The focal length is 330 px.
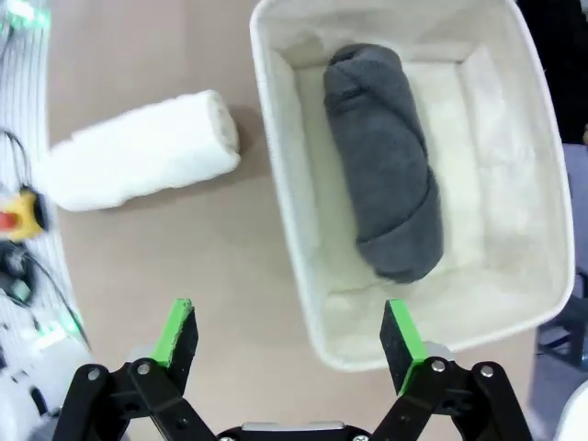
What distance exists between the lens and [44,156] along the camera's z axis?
51.3 centimetres

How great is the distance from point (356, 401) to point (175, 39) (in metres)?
0.473

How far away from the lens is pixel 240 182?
0.340m

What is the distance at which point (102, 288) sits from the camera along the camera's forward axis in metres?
0.371

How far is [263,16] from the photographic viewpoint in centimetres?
20.8

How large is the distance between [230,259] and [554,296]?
1.030 feet

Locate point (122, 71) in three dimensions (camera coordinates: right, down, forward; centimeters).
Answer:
(-20.9, -18.8, 33.6)

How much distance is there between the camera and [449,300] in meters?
0.269

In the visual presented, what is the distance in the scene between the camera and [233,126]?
310 mm

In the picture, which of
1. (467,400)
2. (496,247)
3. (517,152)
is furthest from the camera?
(496,247)

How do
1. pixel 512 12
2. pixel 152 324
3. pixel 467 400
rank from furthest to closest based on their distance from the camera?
1. pixel 152 324
2. pixel 512 12
3. pixel 467 400

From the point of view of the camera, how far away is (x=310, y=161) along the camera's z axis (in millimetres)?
328

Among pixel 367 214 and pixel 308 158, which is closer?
pixel 367 214

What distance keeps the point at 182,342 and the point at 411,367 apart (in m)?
0.081

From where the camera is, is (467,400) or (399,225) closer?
(467,400)

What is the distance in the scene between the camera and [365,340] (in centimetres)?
23.9

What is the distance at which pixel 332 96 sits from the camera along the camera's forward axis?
0.259 meters

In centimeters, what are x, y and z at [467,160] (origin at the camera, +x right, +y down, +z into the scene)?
(18.1, -7.0, 31.5)

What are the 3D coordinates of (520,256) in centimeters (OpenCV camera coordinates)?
(21.7, 2.9, 27.0)

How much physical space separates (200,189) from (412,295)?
0.241 meters

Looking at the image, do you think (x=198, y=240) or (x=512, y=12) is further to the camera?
(x=198, y=240)

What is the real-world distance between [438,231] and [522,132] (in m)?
0.123

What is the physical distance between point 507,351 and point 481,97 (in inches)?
11.67
